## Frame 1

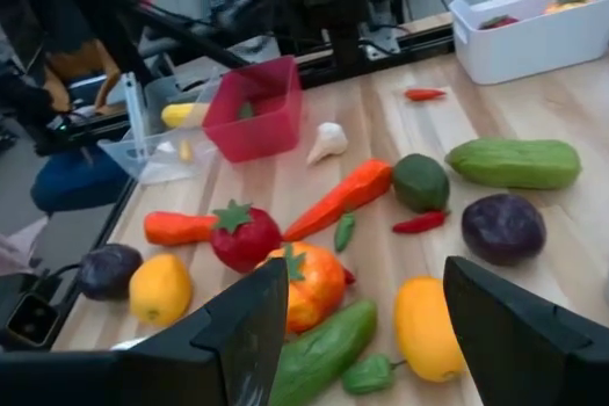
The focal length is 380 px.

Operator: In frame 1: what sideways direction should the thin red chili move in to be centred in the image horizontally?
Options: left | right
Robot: left
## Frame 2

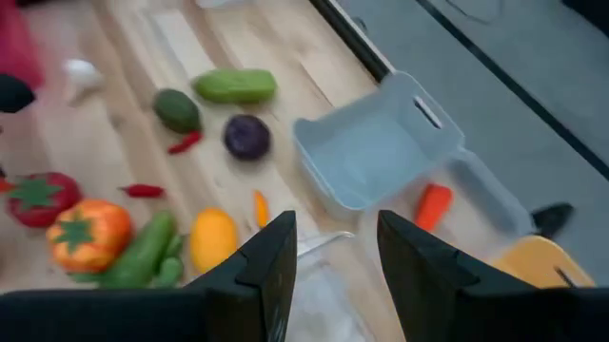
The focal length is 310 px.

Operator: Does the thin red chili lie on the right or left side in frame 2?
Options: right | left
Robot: left
